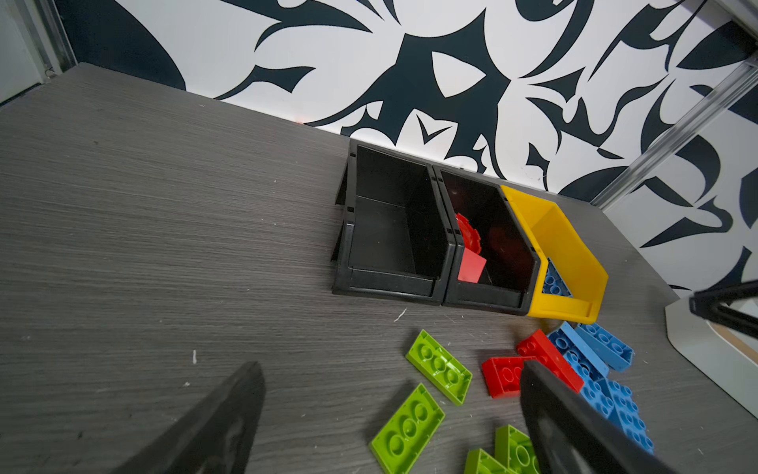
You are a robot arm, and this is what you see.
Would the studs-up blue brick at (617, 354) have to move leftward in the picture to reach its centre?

yes

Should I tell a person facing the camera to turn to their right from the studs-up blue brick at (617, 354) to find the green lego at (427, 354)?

yes

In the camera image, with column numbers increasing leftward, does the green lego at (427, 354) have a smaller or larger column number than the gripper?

smaller

